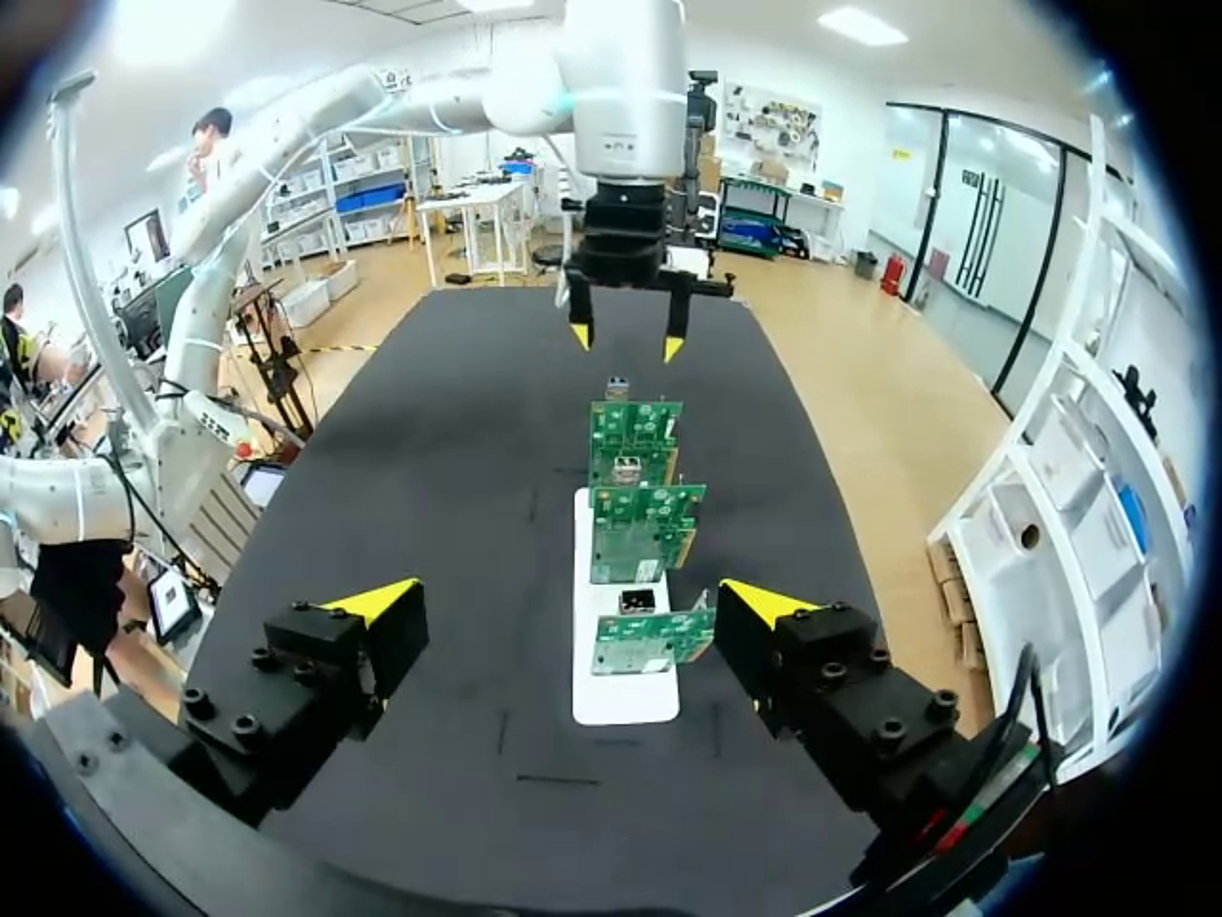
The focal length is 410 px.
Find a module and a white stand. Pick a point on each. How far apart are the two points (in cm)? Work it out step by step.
Module: pixel (642, 524), depth ≈ 25.3 cm
White stand: pixel (604, 698), depth ≈ 25.8 cm
Offset in the image plane ≈ 14.0 cm
Depth offset = 25.8 - 25.3 = 0.5 cm
Straight-line distance = √(offset in the image plane² + depth offset²) = √(14.0² + 0.5²) = 14.0 cm
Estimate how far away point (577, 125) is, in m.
0.26
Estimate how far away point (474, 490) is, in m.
0.41
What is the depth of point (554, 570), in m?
0.34
